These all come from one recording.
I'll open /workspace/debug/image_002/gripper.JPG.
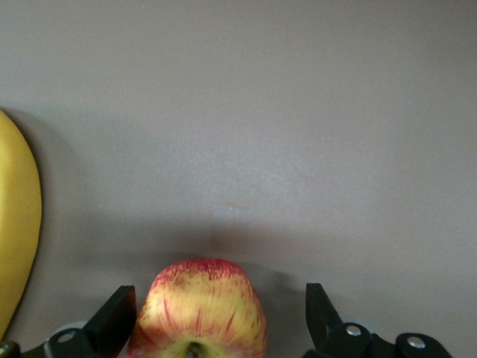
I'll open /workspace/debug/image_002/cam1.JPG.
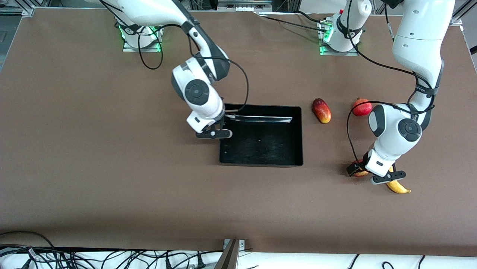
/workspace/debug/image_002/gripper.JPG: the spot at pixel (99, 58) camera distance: 19.2 cm
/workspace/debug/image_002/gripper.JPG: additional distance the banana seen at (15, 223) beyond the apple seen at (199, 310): 3.2 cm
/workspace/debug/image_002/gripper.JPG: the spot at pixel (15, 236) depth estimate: 16.2 cm
